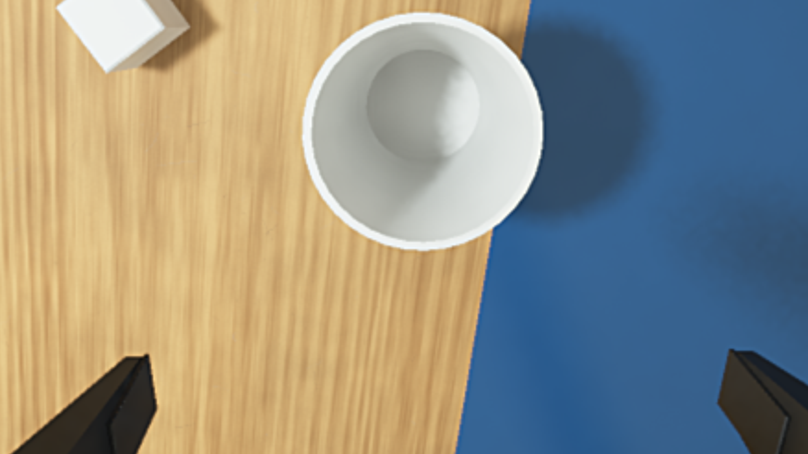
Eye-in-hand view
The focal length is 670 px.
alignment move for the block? 4.8 inches to the left and 1.4 inches up
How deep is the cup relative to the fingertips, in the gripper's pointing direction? approximately 8.6 inches
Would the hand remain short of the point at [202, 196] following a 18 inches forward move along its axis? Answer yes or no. no
